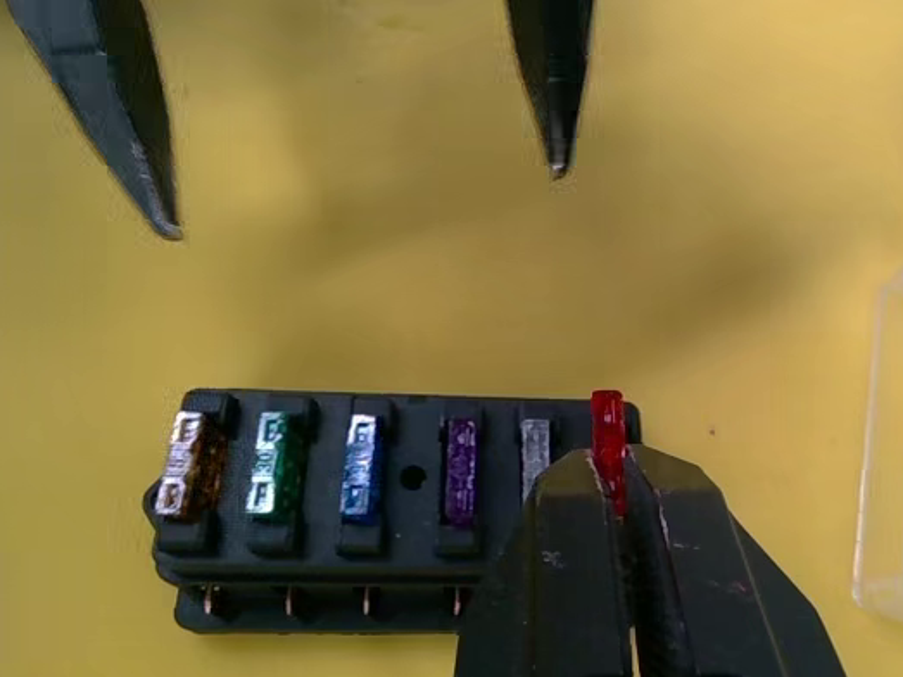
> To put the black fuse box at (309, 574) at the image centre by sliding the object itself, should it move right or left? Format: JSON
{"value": "right"}
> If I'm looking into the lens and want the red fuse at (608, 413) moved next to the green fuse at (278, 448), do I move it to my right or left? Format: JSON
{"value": "right"}
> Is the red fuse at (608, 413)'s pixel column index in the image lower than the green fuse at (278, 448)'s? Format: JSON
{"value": "no"}
